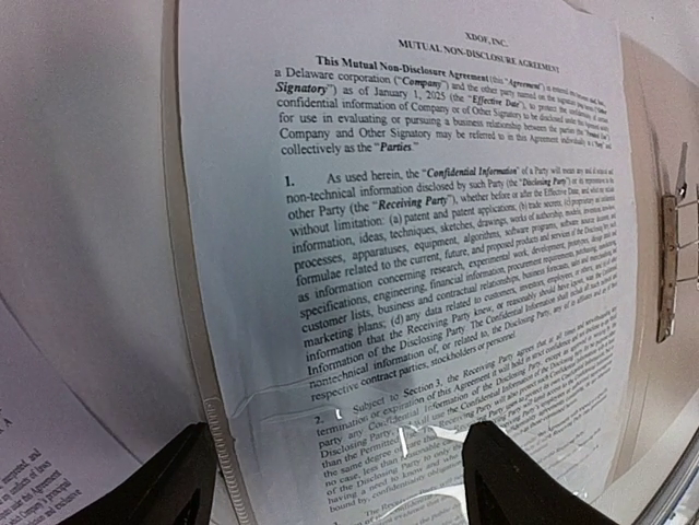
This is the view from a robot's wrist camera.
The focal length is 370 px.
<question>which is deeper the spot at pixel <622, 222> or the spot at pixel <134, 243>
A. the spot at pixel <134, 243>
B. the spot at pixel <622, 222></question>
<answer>B.</answer>
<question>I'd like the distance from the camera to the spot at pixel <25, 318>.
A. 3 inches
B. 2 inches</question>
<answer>A.</answer>
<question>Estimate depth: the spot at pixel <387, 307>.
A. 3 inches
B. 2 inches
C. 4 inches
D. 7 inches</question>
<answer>C.</answer>
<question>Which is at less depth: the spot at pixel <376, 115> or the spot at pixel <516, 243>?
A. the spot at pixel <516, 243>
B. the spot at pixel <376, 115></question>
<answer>B.</answer>
